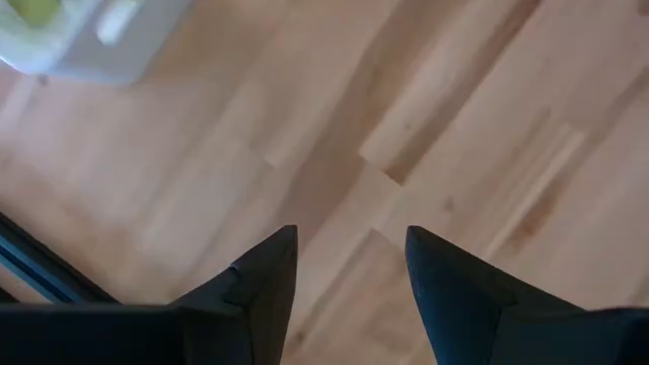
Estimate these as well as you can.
how far is the point at 402,206 from the point at 575,119 in real life
Roughly is fine. Reply in plain English. In the real scene, the point at 575,119 and the point at 402,206 are separated by 144 millimetres, point to point.
How far is the point at 538,62 away from the point at 371,329? Roughly is fine. Reply in plain English. Straight-line distance, the point at 538,62 to the point at 371,329: 242 millimetres.
How far is the point at 575,119 from where the picture was taken? Roughly is fine. Reply in plain English. Along the camera's viewing axis, the point at 575,119 is 243 millimetres out.
what is distance of the point at 112,302 to the camera
Roughly is fine. Reply in plain English. The camera is separated from the point at 112,302 by 269 millimetres.
how far is the point at 119,175 from the point at 41,123 in real life
Roughly is fine. Reply in plain English. distance from the point at 41,123 to the point at 119,175 is roughly 81 millimetres
